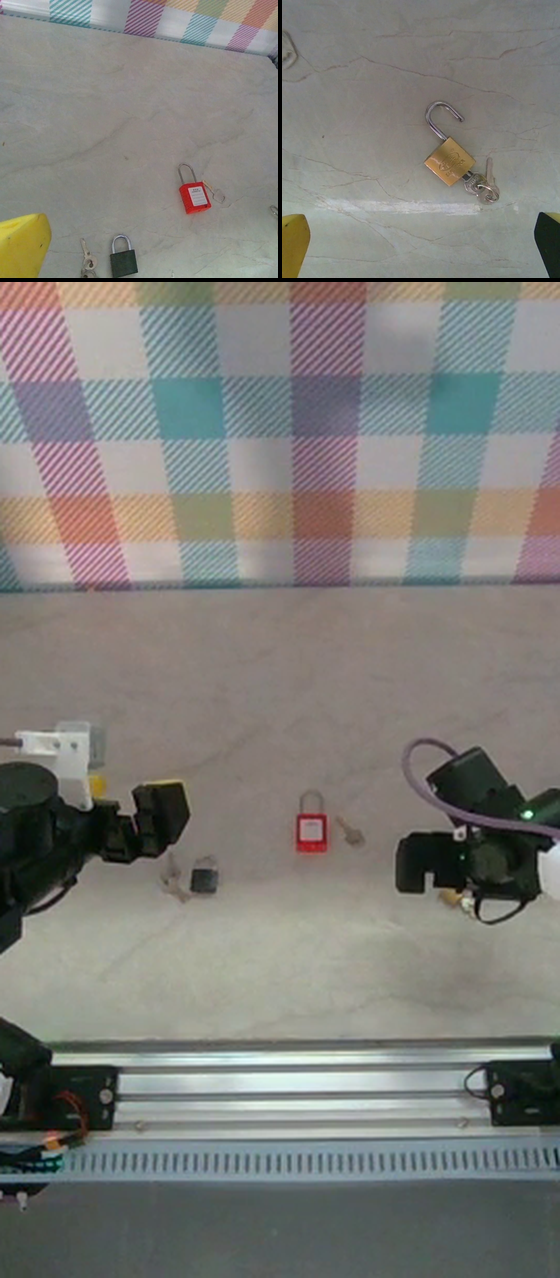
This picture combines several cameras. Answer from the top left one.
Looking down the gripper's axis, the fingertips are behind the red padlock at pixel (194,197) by 22 cm.
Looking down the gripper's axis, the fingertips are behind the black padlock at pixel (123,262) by 12 cm.
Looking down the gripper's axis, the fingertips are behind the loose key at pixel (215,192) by 26 cm.
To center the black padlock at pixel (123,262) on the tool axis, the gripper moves 5 cm to the left and 19 cm down.
